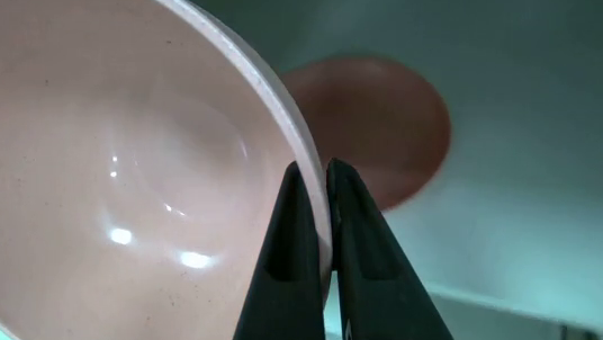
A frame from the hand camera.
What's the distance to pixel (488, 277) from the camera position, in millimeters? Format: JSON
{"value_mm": 220}
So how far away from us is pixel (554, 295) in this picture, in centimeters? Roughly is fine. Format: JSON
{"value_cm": 21}
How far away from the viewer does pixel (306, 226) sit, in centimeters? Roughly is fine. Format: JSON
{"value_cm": 9}
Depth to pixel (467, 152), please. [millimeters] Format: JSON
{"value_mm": 264}
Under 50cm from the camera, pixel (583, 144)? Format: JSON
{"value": true}
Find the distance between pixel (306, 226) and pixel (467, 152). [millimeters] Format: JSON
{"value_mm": 214}
